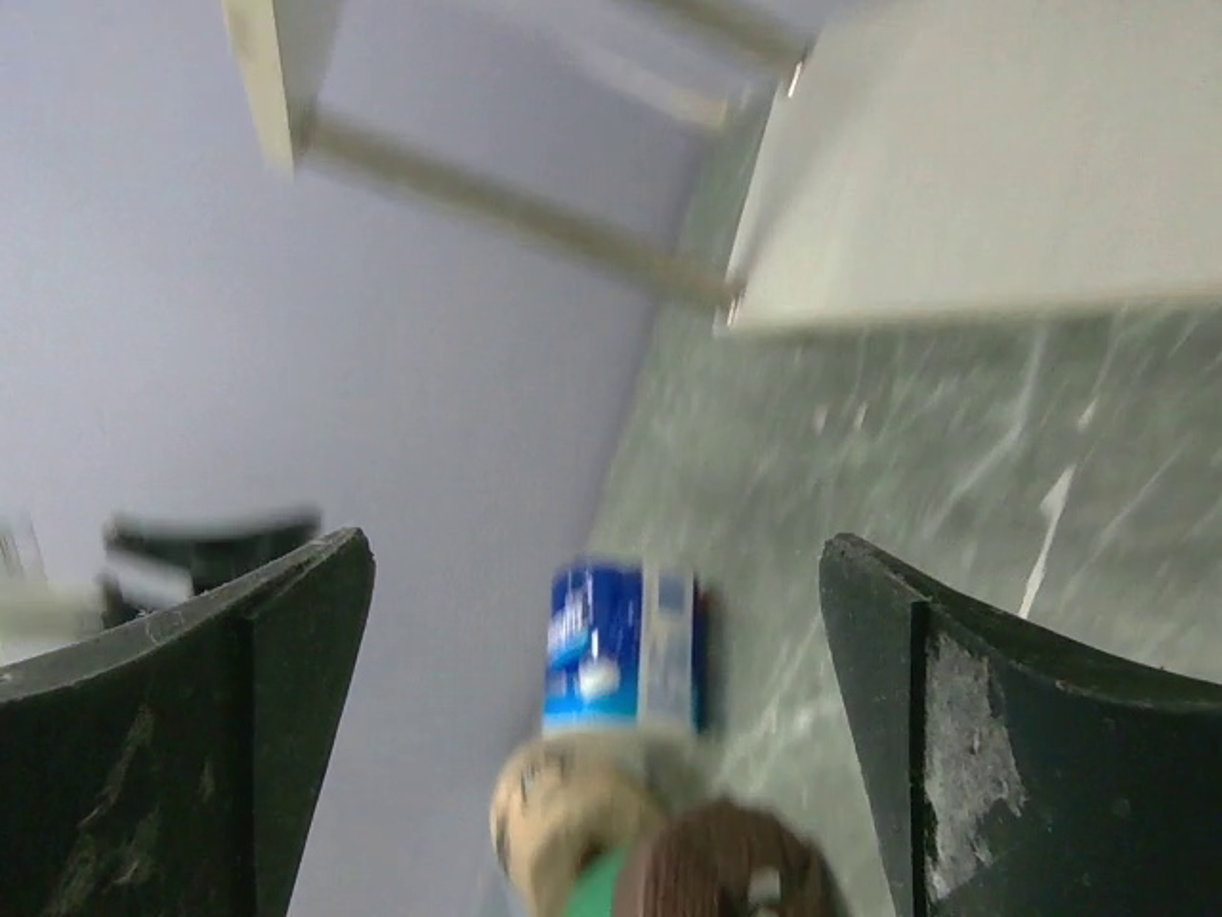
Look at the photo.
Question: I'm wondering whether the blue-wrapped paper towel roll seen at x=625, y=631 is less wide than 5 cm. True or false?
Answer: false

